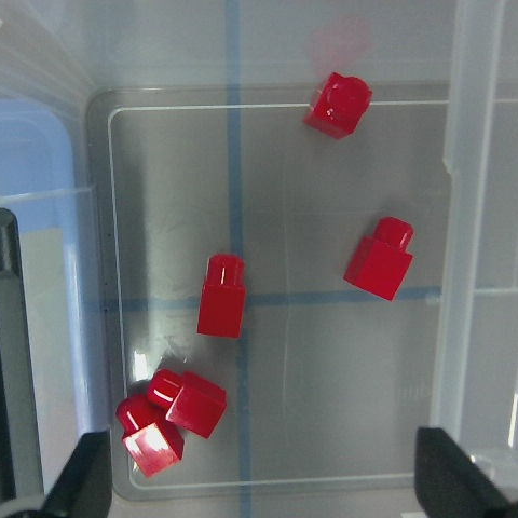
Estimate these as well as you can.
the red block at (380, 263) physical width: 38 millimeters
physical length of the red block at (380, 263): 56 millimeters
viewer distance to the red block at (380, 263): 353 millimeters
